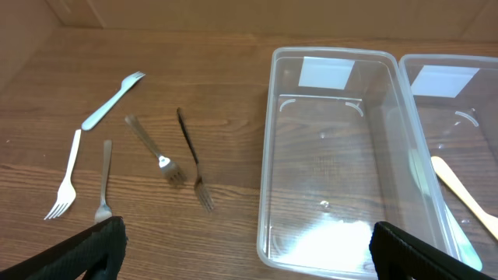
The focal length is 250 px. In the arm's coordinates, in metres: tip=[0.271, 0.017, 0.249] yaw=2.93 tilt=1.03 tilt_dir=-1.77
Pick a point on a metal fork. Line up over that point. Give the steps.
Metal fork: pixel (172, 172)
Going straight down, the gripper lands: below the picture
Gap right in the picture ~ -0.125 m
Gap up in the picture ~ 0.149 m
Picture right, in the arm's axes = (cos(yaw), sin(yaw)) = (cos(2.93), sin(2.93)) = (-0.978, 0.210)
Picture up, in the arm's axes = (-sin(yaw), cos(yaw)) = (-0.210, -0.978)
Move = gap right * picture right + gap up * picture up = -0.125 * (-0.978, 0.210) + 0.149 * (-0.210, -0.978) = (0.091, -0.172) m
Goal = tip + move = (0.271, 0.017) + (0.091, -0.172) = (0.362, -0.155) m
Length of the move = sqrt(0.091**2 + (-0.172)**2) = 0.195 m
Already lined up (within 0.02 m)? 0.195 >= 0.02, so no
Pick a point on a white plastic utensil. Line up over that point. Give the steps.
White plastic utensil: pixel (443, 170)
Going straight down, the gripper lands: below the picture
Gap right in the picture ~ 0.283 m
Gap up in the picture ~ 0.143 m
Picture right, in the arm's axes = (cos(yaw), sin(yaw)) = (cos(2.93), sin(2.93)) = (-0.978, 0.210)
Picture up, in the arm's axes = (-sin(yaw), cos(yaw)) = (-0.210, -0.978)
Move = gap right * picture right + gap up * picture up = 0.283 * (-0.978, 0.210) + 0.143 * (-0.210, -0.978) = (-0.307, -0.080) m
Goal = tip + move = (0.271, 0.017) + (-0.307, -0.080) = (-0.036, -0.063) m
Length of the move = sqrt((-0.307)**2 + (-0.080)**2) = 0.317 m
Already lined up (within 0.02 m)? 0.317 >= 0.02, so no
